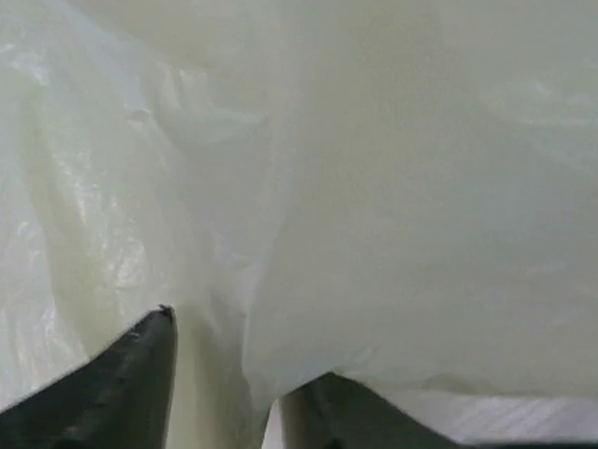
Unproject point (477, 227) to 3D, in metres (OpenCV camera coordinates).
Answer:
(0.049, 0.001, 0.172)

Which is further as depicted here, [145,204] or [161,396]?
[145,204]

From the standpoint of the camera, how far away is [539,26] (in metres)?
0.19

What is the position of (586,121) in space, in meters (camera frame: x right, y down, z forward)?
(0.083, -0.030, 0.187)

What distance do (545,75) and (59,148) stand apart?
0.470 ft

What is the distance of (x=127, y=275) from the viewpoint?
0.15 m

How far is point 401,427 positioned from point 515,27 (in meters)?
0.15

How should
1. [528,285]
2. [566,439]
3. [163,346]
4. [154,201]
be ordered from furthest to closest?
[566,439]
[528,285]
[154,201]
[163,346]

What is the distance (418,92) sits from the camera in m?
0.18

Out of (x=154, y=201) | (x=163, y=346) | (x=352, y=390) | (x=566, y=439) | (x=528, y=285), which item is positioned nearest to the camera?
(x=352, y=390)

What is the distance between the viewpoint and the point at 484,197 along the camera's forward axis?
0.17 metres

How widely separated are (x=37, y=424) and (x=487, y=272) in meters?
0.13

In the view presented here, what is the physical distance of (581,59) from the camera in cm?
19.3

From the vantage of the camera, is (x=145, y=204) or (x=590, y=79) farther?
(x=590, y=79)

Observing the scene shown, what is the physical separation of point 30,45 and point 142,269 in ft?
0.23

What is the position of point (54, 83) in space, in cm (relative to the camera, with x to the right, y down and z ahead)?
(-6.6, -3.8, 16.2)

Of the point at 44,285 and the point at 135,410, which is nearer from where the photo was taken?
the point at 135,410

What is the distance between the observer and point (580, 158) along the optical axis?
183mm

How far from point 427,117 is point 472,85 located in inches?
0.76

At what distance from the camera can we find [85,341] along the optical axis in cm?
15.4

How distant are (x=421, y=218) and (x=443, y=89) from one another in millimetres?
42

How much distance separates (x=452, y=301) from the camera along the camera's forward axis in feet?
0.55

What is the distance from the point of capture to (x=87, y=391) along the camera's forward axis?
9.0 cm
